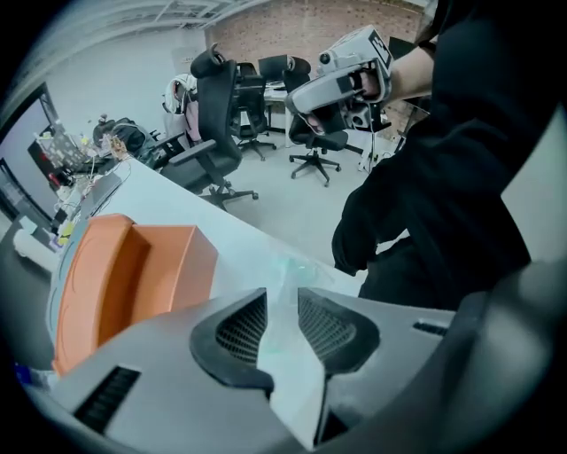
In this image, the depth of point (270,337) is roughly 4.2in.
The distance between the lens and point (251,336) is 3.4in.
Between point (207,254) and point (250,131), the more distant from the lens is point (250,131).
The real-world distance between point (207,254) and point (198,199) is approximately 5.2in.
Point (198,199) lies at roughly 8.3in from the camera.
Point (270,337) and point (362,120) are 11.8in apart.
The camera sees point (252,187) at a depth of 55.7in.
